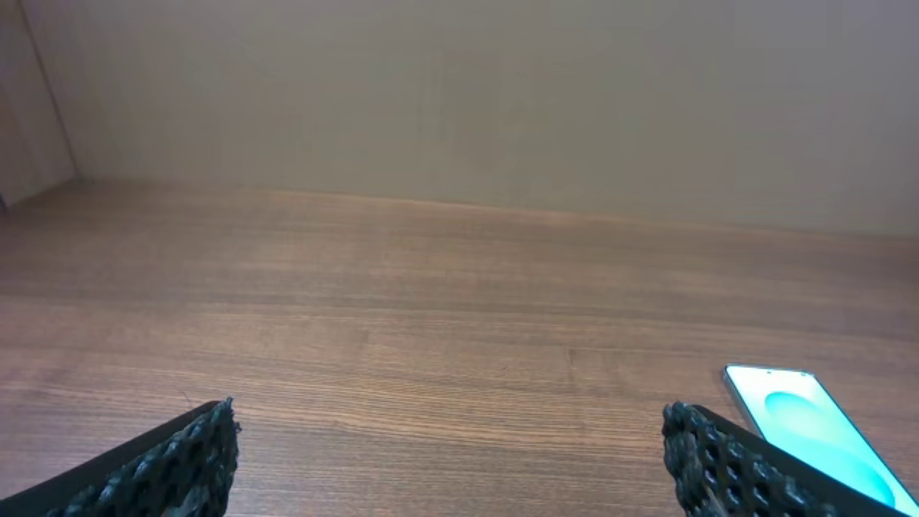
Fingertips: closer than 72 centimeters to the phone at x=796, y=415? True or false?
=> true
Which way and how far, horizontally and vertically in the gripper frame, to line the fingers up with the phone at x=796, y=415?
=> 24.0 centimeters right, then 17.2 centimeters down
